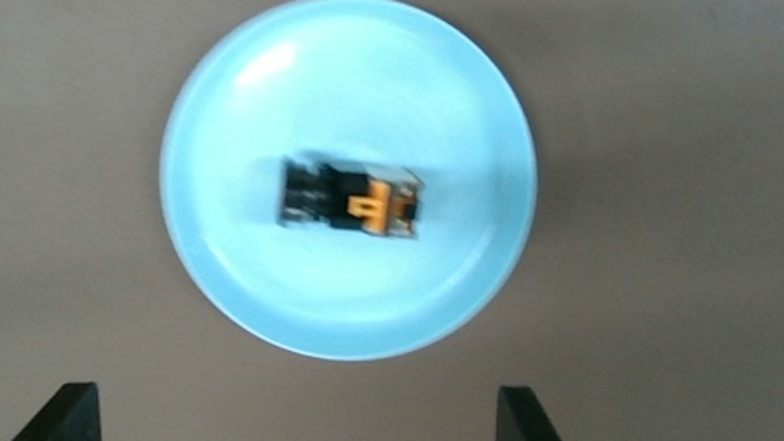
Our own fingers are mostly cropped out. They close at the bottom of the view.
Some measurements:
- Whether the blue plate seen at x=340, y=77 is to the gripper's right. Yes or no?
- Yes.
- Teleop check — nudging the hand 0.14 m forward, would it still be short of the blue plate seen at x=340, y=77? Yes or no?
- Yes.
